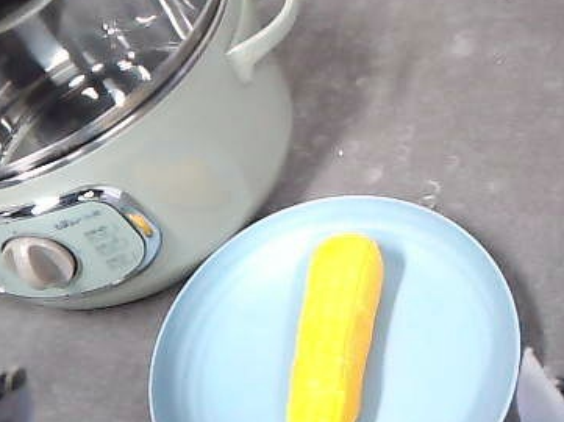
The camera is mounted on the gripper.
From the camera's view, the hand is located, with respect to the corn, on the left.
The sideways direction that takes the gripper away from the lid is right.
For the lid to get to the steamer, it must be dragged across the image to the right.
